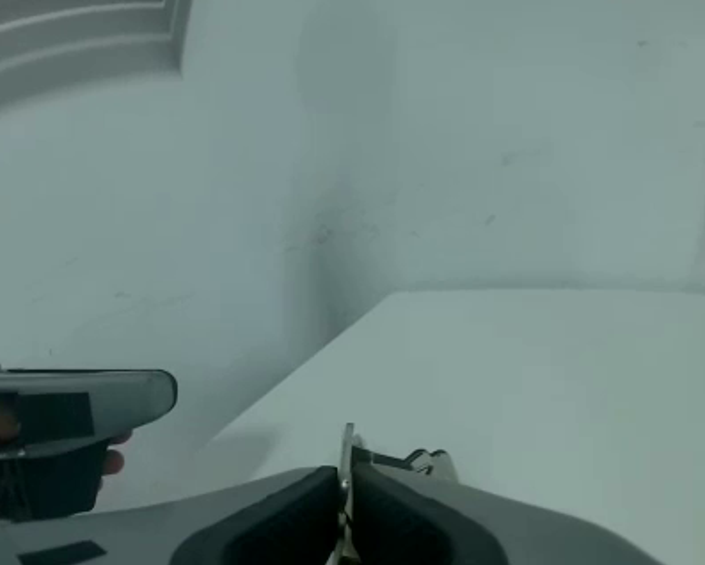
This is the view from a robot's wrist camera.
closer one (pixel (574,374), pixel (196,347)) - Pixel (574,374).
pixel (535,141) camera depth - 12.2 inches.
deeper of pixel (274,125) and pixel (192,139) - Pixel (192,139).
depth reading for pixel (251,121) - 24.3 inches.
